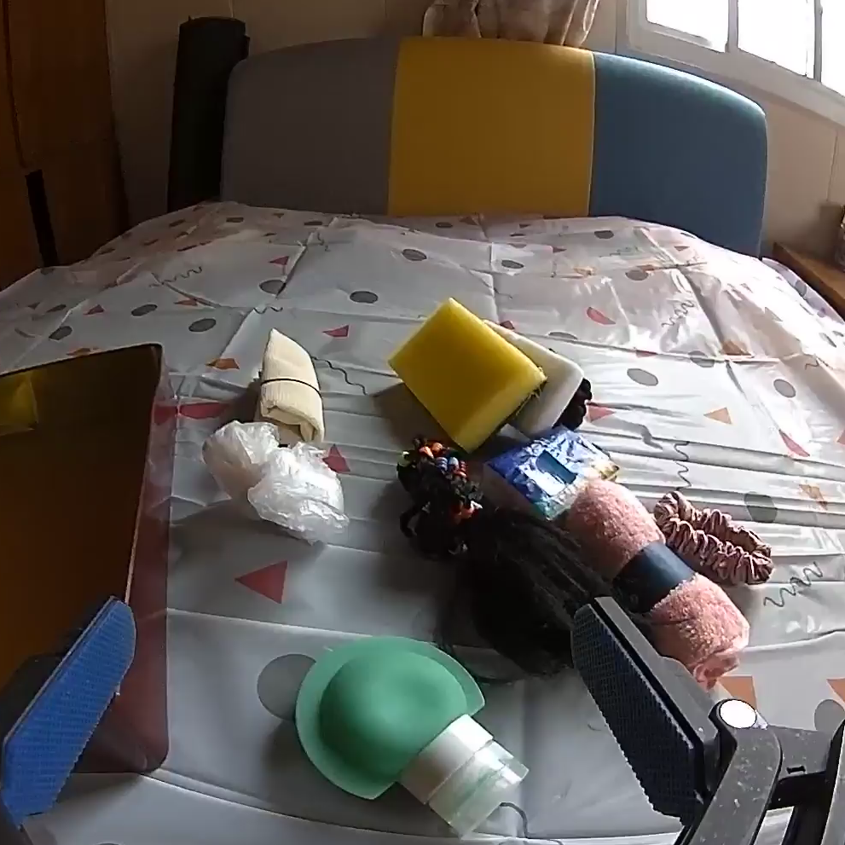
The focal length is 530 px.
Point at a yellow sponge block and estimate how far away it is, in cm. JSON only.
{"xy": [466, 375], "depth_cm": 32.8}
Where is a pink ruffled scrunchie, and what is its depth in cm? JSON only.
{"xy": [708, 541], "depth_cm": 24.9}
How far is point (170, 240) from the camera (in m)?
0.766
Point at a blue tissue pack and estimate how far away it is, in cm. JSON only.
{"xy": [547, 471], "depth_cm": 28.0}
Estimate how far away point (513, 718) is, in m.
0.194
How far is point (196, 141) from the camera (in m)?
1.019
